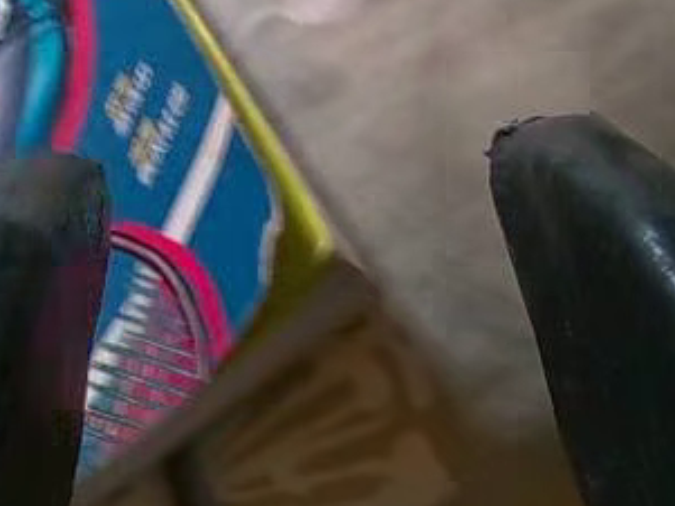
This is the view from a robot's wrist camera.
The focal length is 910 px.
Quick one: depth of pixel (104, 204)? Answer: Approximately 4.1 inches
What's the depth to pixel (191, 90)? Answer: Approximately 5.0 inches
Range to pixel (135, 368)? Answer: Approximately 4.7 inches
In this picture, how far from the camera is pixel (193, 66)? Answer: Approximately 5.1 inches
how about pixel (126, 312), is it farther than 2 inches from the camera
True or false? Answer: True
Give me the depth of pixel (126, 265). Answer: Approximately 4.8 inches
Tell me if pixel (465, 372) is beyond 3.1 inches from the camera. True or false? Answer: True
